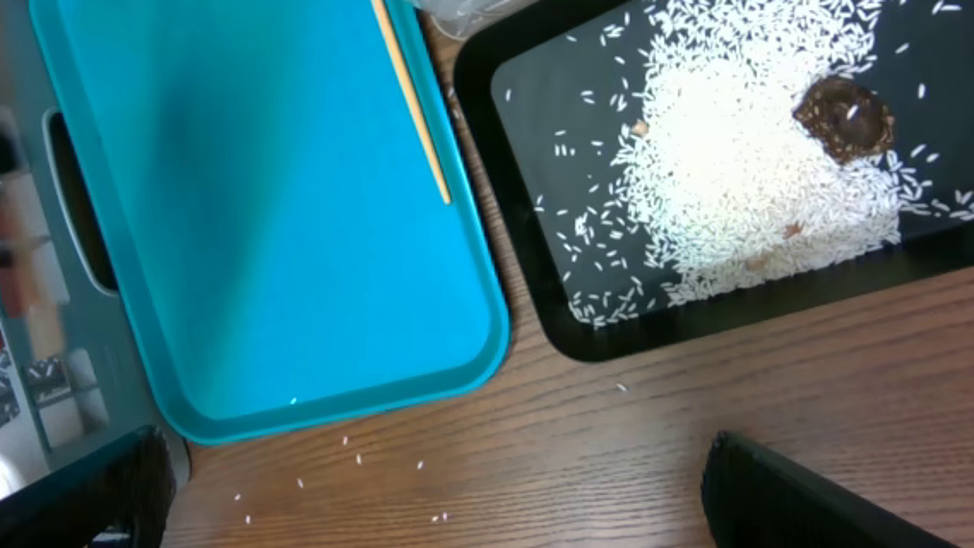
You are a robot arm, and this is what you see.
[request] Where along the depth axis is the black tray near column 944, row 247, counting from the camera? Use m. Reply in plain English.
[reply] The estimated depth of the black tray near column 944, row 247 from the camera is 0.256 metres.
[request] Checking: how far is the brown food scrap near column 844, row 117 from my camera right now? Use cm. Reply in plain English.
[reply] In camera coordinates, the brown food scrap near column 844, row 117 has a depth of 25.6 centimetres.
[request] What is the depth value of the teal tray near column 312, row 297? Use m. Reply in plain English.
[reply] In this image, the depth of the teal tray near column 312, row 297 is roughly 0.395 metres.
